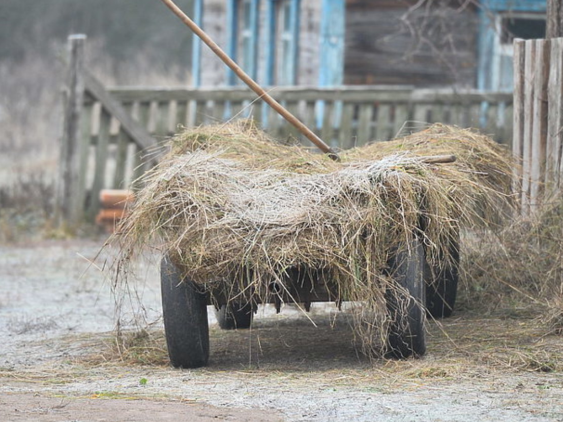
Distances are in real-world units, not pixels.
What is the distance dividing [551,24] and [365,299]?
21.0 feet

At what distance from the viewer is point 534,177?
50.5 ft

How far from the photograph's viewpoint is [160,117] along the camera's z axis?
2379 cm

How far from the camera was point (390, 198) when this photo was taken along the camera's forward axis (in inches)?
418

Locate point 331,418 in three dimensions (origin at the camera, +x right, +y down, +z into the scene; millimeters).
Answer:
(215, 886, 8902)

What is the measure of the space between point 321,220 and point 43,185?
1589 cm

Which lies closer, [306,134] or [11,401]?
[11,401]

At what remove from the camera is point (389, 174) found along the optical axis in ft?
35.2

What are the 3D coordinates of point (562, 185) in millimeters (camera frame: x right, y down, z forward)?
(1923, -172, 14259)

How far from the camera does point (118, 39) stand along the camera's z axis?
251ft

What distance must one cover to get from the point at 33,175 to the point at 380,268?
54.7 feet

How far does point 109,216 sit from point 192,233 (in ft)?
42.0

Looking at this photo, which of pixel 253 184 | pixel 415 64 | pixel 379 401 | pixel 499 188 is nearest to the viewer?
pixel 379 401

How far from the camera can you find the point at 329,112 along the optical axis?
2377cm

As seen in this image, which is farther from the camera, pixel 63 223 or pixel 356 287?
pixel 63 223

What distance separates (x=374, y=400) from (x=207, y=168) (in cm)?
229

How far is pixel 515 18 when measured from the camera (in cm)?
2860

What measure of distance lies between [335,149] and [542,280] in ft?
6.05

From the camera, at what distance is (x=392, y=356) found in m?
11.1

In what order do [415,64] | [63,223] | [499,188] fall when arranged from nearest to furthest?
[499,188], [63,223], [415,64]

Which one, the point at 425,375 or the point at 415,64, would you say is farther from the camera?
the point at 415,64

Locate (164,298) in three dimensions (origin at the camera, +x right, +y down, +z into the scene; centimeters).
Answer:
(-61, 46, 1090)

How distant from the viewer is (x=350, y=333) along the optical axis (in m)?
13.5
